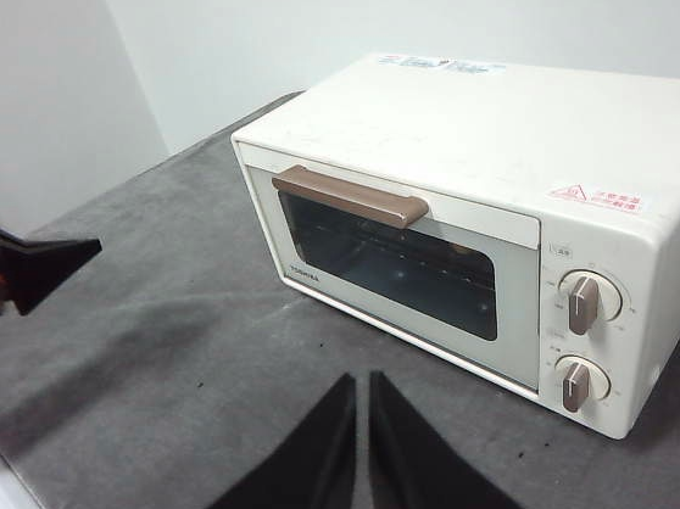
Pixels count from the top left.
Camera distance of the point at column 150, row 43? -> 1395 mm
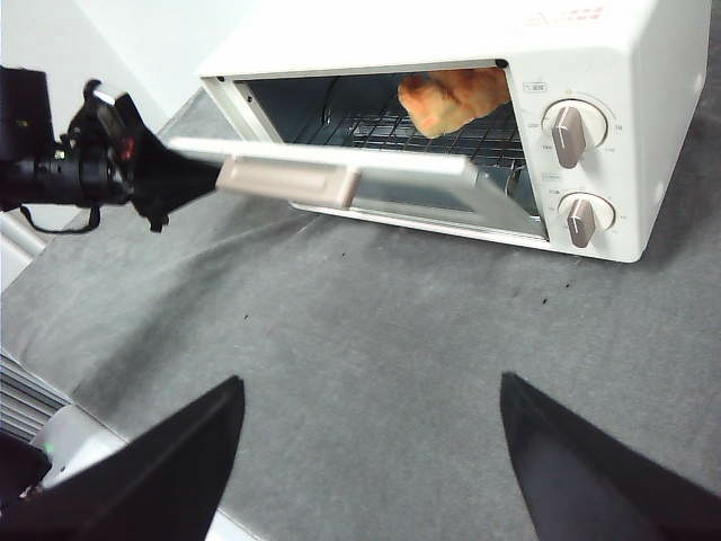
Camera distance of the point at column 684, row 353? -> 343 mm
